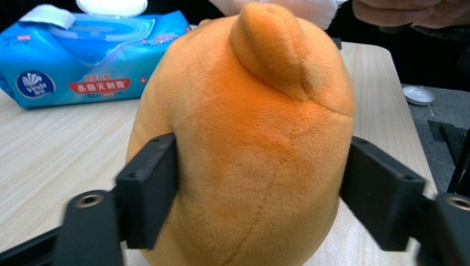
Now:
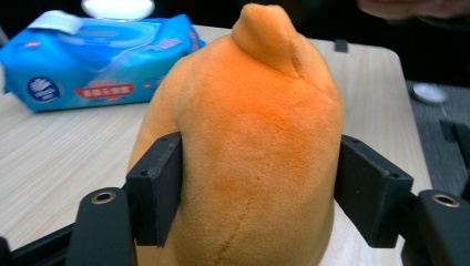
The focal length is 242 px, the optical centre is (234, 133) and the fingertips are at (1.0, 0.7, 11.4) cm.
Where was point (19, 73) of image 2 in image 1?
[9, 68]
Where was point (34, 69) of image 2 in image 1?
[25, 63]
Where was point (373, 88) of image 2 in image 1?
[367, 86]
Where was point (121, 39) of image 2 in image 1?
[116, 33]
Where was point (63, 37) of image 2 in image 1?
[56, 30]
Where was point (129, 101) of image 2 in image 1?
[124, 96]
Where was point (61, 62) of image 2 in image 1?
[53, 56]
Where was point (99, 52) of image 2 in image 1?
[93, 46]
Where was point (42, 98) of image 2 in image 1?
[34, 93]
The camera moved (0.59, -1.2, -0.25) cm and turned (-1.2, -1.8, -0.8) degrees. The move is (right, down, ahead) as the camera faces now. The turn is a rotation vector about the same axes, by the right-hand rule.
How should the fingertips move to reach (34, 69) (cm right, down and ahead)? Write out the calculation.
Same point in image 1: (25, 63)
Lens distortion: small, but the point shifts too little to triangulate reliably
Depth by eye ~ 23.8 cm
Right of the camera ~ -20.0 cm
Down from the camera ~ -6.4 cm
Offset = (right, down, depth) - fingertips = (-20.0, -6.4, 23.8) - (1.0, 0.7, 11.4) = (-21.0, -7.1, 12.4) cm
Between the fingers? no
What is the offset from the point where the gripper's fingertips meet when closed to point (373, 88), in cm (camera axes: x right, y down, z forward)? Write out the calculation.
Same point in image 1: (367, 86)
Lens distortion: small
With the camera's turn undone = (367, 86) rotated by (1.2, 1.8, 0.8) degrees = (378, 82)
Shift in y = 82 - 88 = -6 px, too small to triangulate
Depth by eye ~ 29.9 cm
Right of the camera = (x - centre x) * depth / focal length = (373 - 234) * 29.9 / 242 = 17.2 cm
Down from the camera = (y - centre y) * depth / focal length = (88 - 133) * 29.9 / 242 = -5.6 cm
Offset = (right, down, depth) - fingertips = (17.2, -5.6, 29.9) - (1.0, 0.7, 11.4) = (16.2, -6.3, 18.5) cm
Between the fingers? no
